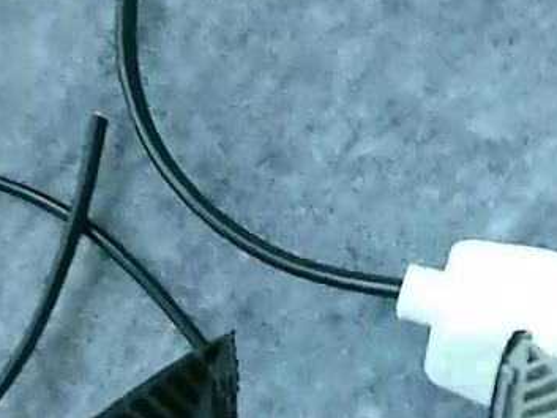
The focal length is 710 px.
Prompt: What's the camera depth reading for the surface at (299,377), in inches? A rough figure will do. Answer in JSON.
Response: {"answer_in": 6}

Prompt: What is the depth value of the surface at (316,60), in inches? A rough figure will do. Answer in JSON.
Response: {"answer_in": 6}

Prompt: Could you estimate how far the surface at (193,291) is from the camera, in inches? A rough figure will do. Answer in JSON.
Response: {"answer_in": 6}

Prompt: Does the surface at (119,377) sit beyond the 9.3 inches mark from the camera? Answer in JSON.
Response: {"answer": false}

